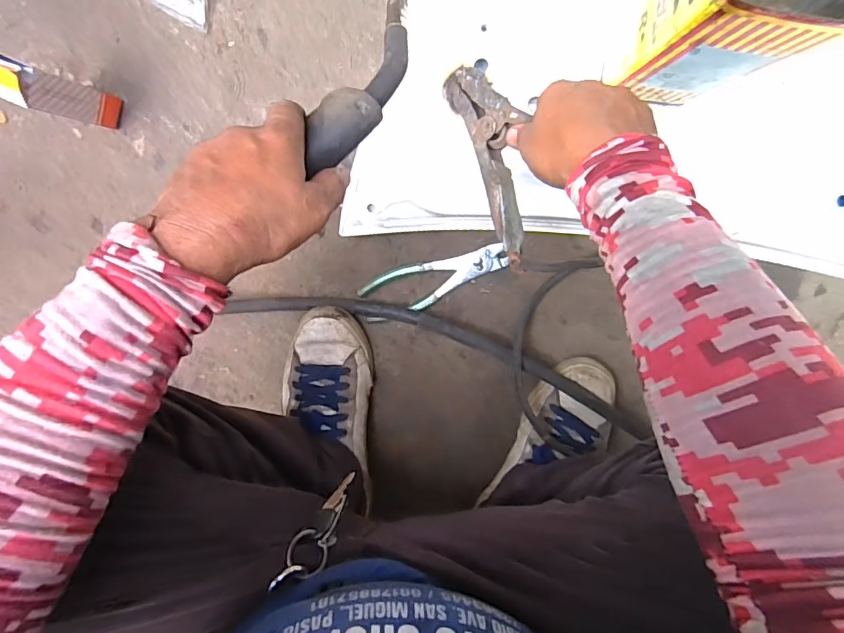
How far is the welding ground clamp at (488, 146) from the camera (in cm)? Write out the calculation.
Edge pixels: (450, 74), (520, 260)
Real size ≈ 17.1 cm
Apparent size = √((520 - 450)² + (260 - 74)²) = 199 px
Focal length ≈ 490 px
Distance from the camera = focal length × real size / apparent size = 490 × 17.1 / 199 = 42.1 cm
